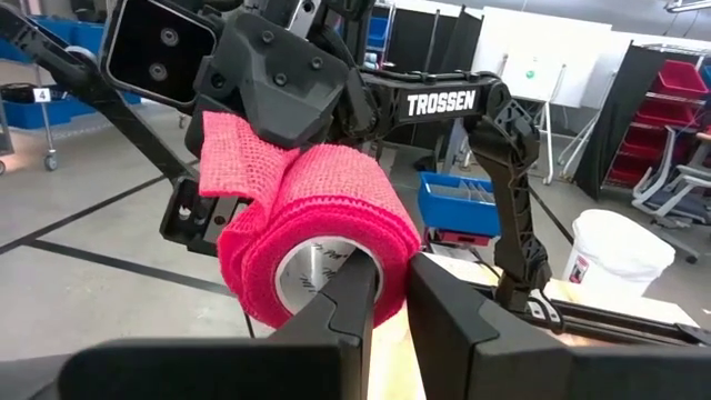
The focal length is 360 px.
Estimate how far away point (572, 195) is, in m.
4.089
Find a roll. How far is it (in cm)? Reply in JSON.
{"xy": [324, 210], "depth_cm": 9.7}
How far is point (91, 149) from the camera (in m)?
3.265
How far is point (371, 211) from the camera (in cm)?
9.8
